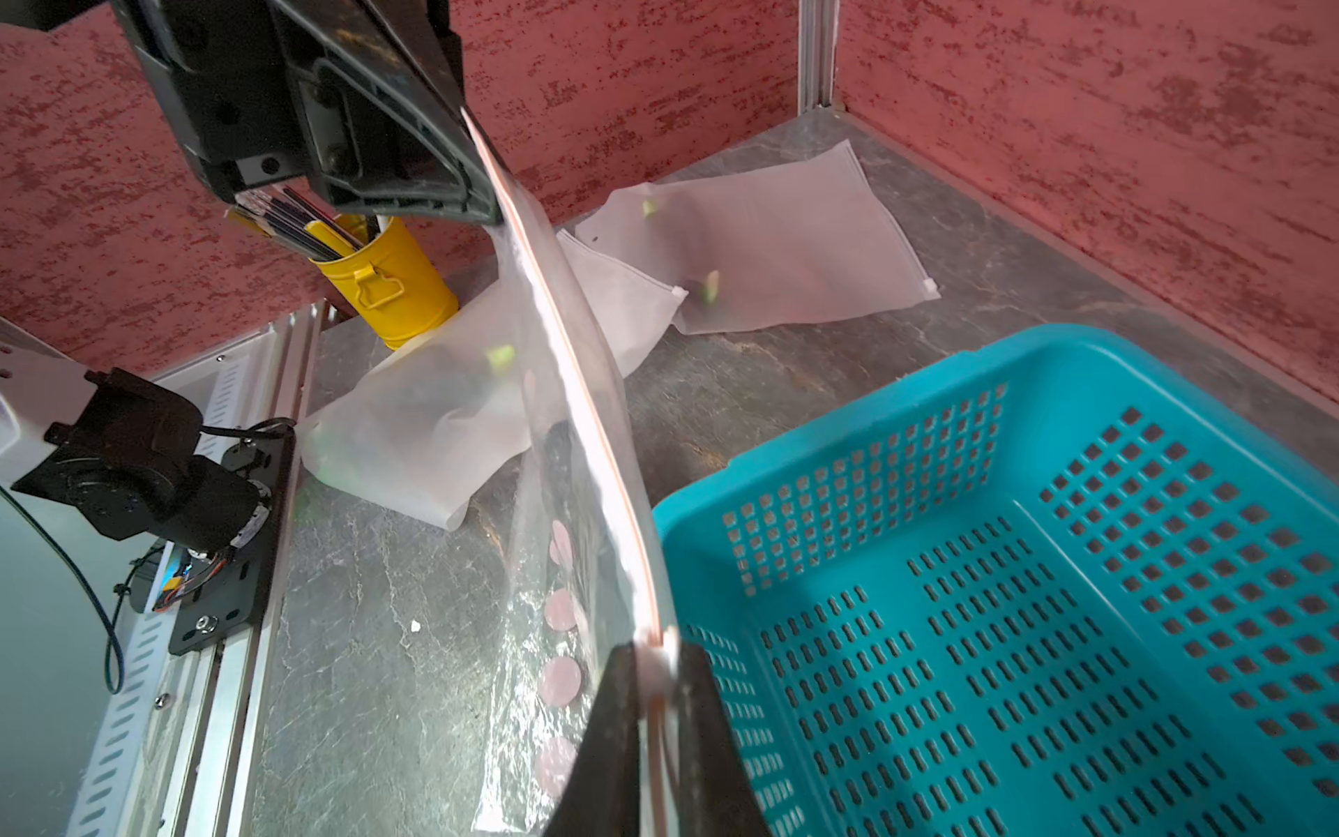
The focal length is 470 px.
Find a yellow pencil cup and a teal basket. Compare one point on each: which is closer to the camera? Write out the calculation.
Yellow pencil cup: pixel (388, 277), depth ≈ 45.8 cm
Teal basket: pixel (1006, 585), depth ≈ 27.2 cm
Comparison: 27.2 < 45.8
Answer: teal basket
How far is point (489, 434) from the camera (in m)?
0.426
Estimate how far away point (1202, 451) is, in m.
0.204
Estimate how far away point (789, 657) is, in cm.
27.8
